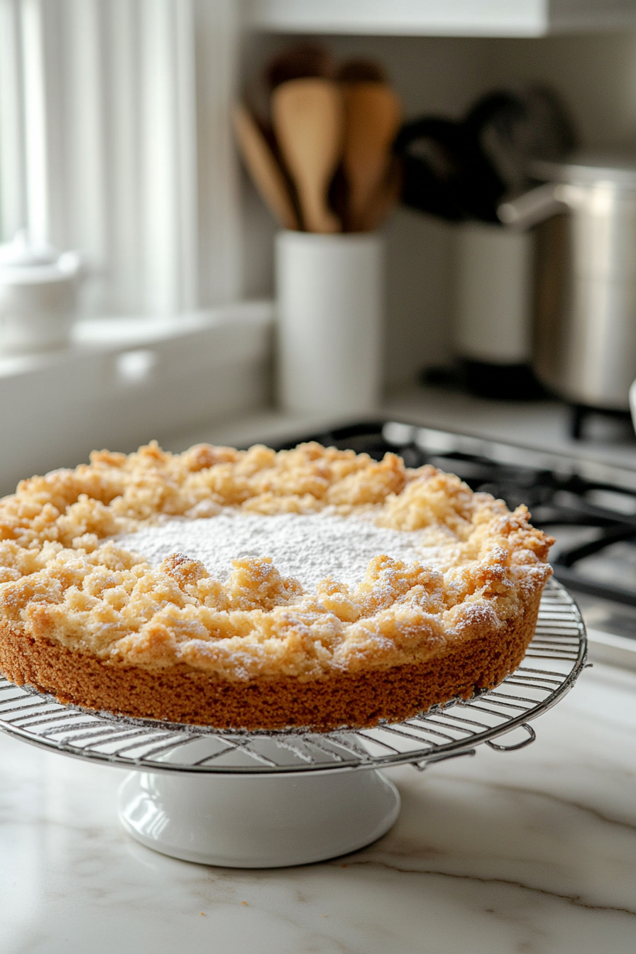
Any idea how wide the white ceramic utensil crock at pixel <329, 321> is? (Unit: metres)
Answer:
I'd estimate 0.091 metres.
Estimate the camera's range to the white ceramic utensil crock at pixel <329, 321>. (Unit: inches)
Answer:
That's 59.3 inches.
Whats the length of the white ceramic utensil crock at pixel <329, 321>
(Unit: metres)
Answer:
My estimate is 0.157 metres.
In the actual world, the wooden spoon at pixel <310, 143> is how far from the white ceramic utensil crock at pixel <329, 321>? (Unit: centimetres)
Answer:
The distance is about 16.6 centimetres.
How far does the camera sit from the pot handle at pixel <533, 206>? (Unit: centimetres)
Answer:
The pot handle at pixel <533, 206> sits about 139.1 centimetres away.
